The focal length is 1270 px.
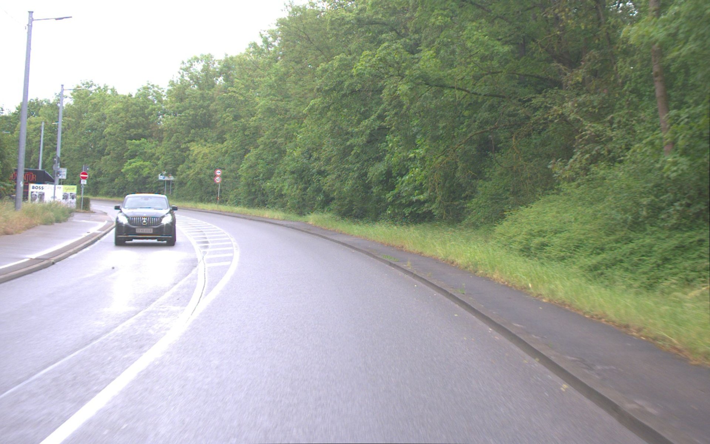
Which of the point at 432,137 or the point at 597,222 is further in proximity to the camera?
the point at 432,137

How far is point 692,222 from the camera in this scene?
22.7m

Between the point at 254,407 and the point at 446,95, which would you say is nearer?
the point at 254,407

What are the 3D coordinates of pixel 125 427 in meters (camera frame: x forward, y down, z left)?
(8.57, 1.41, 1.54)

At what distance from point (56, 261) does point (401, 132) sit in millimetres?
29851

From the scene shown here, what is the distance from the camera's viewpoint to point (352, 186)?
61230 millimetres

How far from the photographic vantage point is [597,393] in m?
9.85

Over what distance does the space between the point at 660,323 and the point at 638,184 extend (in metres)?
10.1

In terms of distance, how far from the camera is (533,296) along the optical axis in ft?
63.4

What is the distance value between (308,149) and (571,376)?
218 ft

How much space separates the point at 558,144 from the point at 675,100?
17090 millimetres

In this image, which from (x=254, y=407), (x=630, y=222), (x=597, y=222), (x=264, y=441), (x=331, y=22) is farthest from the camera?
(x=331, y=22)

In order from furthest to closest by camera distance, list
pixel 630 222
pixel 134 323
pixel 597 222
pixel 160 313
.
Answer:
1. pixel 597 222
2. pixel 630 222
3. pixel 160 313
4. pixel 134 323

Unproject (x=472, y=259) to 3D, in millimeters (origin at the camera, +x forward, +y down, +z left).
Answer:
(28355, 935, -2674)

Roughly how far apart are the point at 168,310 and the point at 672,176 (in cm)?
1083

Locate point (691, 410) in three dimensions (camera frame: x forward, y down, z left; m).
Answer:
(8.85, 1.33, -2.37)

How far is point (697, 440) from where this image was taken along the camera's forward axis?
7.71m

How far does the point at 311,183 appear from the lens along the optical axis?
75.8 m

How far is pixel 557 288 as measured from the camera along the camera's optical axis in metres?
19.2

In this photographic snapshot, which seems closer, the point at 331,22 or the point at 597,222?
the point at 597,222

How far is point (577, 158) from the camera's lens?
36.9m

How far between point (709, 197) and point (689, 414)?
14696 millimetres

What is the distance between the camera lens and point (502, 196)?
42.4 meters
